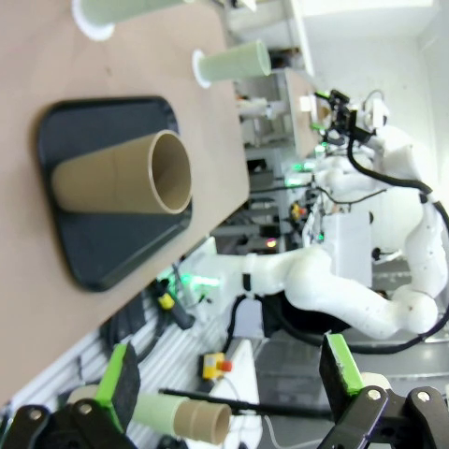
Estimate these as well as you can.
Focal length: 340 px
Before I do anything, I need to know how wide the tan cup is. Answer in cm. Round it.
7 cm
Please tell me whether the black tray or the tan cup is farther from the camera.
the black tray
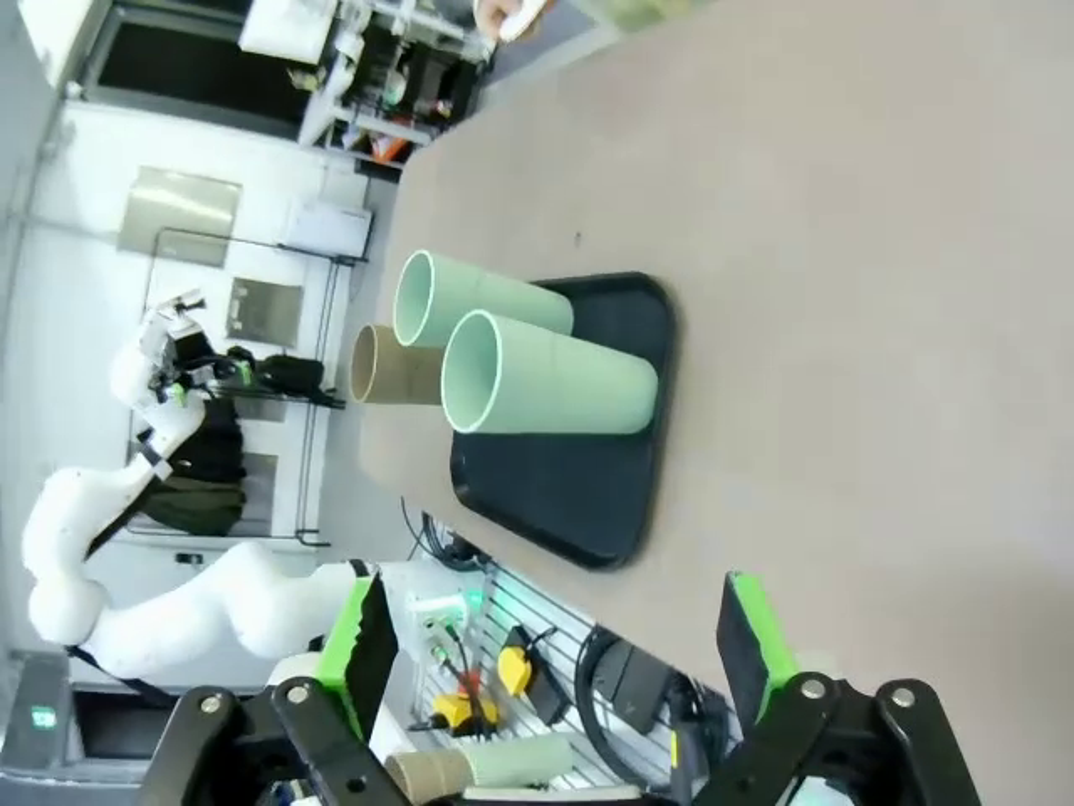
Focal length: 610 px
Before I do anything, I need to know how wide the mint cup is. Answer in cm. Round it.
7 cm
Please tell me whether the mint cup or the tray is farther from the camera.
the tray
